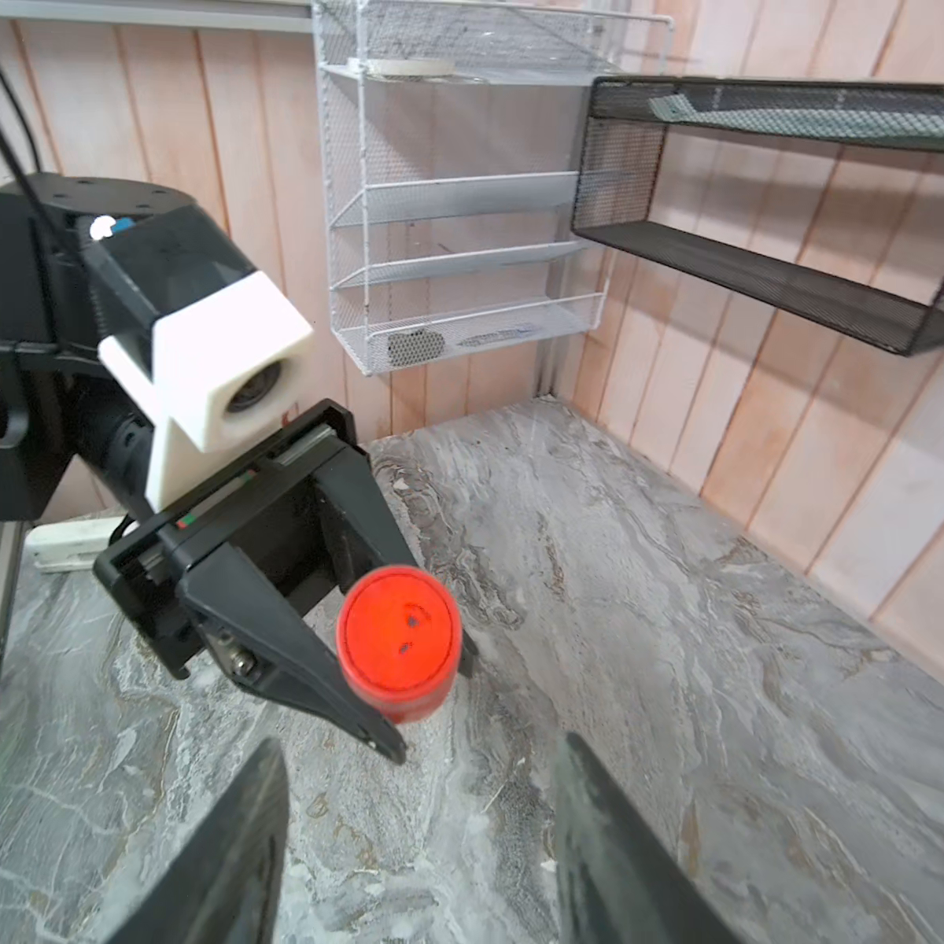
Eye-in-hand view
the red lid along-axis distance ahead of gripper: 45 mm
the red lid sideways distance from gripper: left 7 mm
